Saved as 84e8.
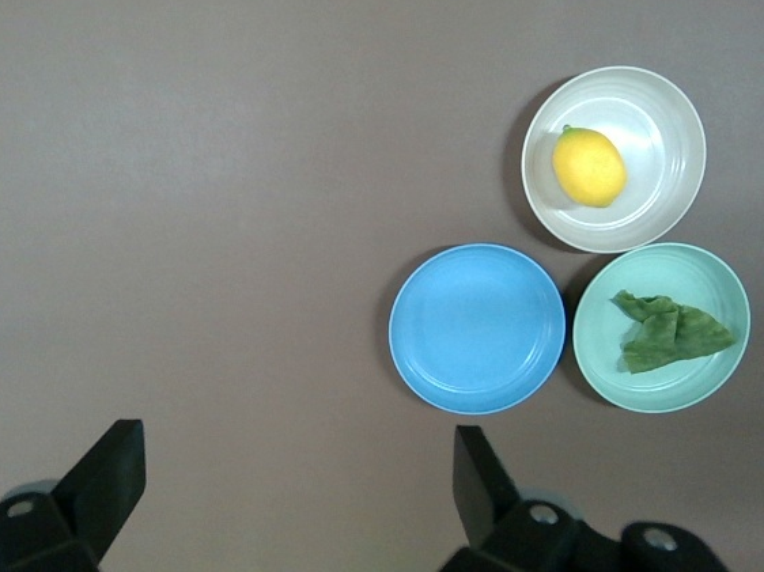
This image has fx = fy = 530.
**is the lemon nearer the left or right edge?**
Right

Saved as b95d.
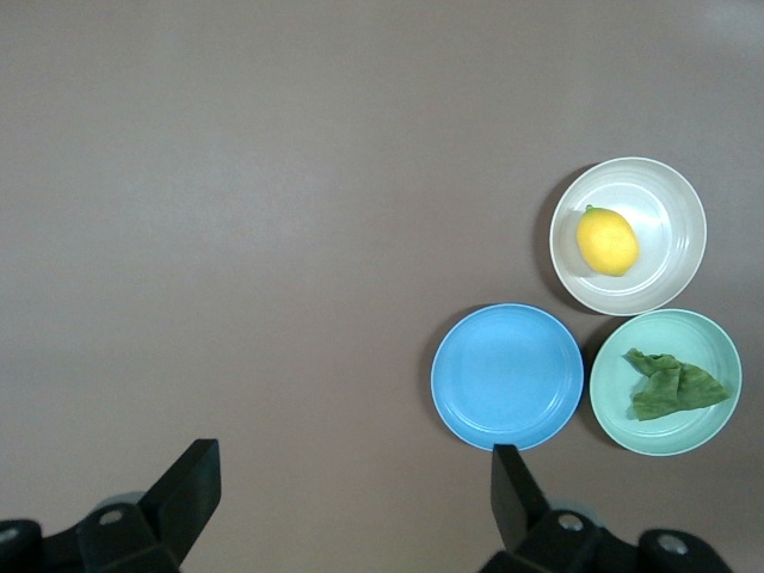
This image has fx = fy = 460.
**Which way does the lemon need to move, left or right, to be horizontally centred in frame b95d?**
Left

